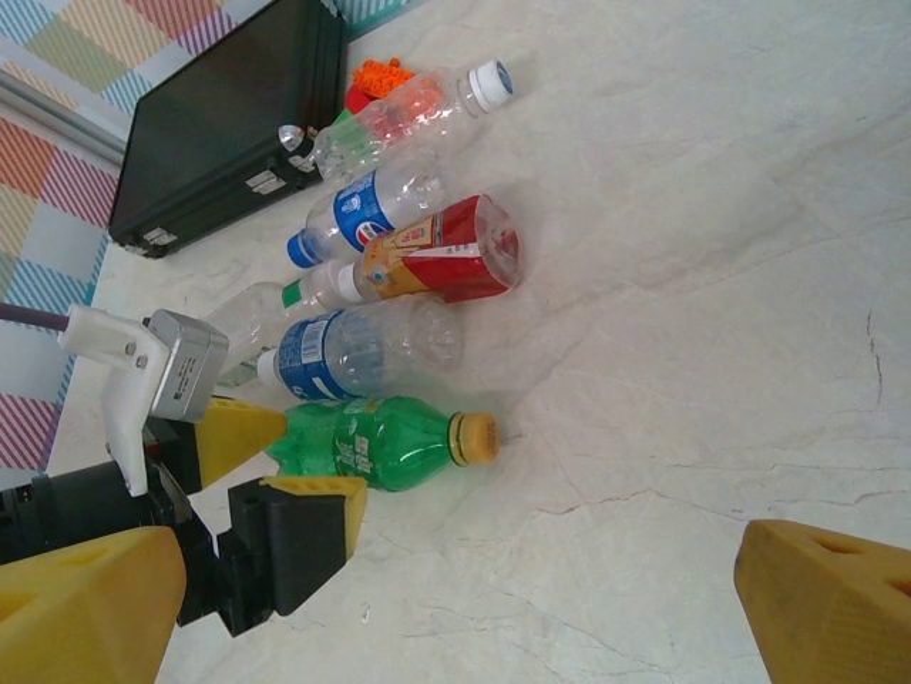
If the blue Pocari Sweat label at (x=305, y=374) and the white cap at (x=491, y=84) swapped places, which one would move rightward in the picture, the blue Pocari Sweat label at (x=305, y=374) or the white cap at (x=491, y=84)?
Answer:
the blue Pocari Sweat label
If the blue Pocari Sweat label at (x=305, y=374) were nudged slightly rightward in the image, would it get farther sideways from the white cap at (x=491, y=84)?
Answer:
no
